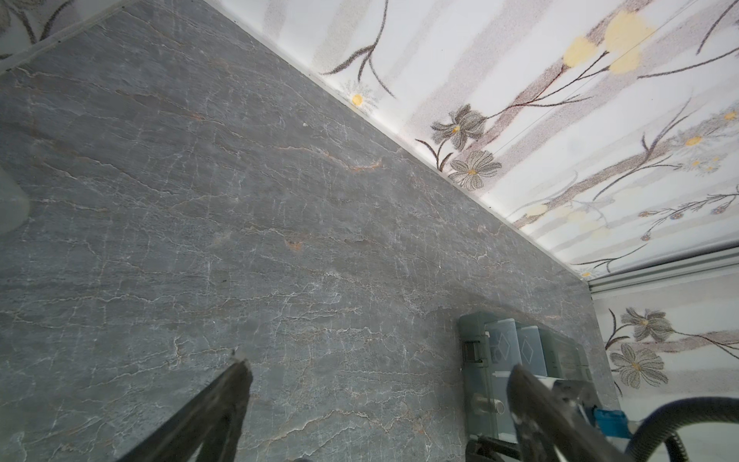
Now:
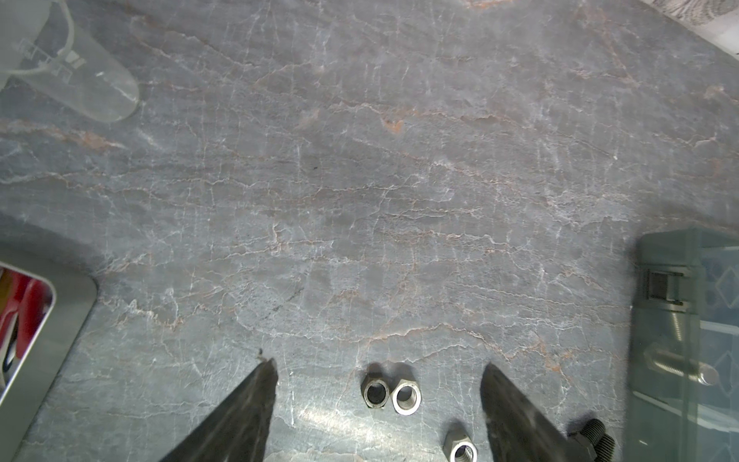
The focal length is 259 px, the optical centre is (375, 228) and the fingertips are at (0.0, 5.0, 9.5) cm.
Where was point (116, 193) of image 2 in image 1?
out of view
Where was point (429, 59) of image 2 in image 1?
[322, 199]
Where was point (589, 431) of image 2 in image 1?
out of view
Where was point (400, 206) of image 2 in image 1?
[299, 310]
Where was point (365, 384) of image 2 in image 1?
out of view
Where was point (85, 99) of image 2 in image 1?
out of view
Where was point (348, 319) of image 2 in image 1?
[249, 425]
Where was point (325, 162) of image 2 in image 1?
[234, 275]
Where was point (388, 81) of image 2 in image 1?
[291, 212]
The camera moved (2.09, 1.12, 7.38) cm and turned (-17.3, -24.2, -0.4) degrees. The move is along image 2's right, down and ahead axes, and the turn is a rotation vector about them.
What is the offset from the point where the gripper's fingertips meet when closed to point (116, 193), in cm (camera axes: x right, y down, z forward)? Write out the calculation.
Match in image 1: out of view, so can't triangulate
Depth ≈ 19.2 cm
Right of the camera ≈ -19.4 cm
Down from the camera ≈ -2.5 cm
Offset = (right, down, depth) - fingertips = (-19.4, -2.5, 19.2) - (0.0, 5.0, 9.5) = (-19.4, -7.5, 9.7) cm
Between the fingers? no
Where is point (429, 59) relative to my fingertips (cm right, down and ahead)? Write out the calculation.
Match in image 1: (322, 199)
Lens distortion: small, but non-square pixels can throw off triangulation
Depth ≈ 24.6 cm
Right of the camera ≈ 5.2 cm
Down from the camera ≈ -15.1 cm
Offset = (right, down, depth) - fingertips = (5.2, -15.1, 24.6) - (0.0, 5.0, 9.5) = (5.2, -20.1, 15.1) cm
Between the fingers? no
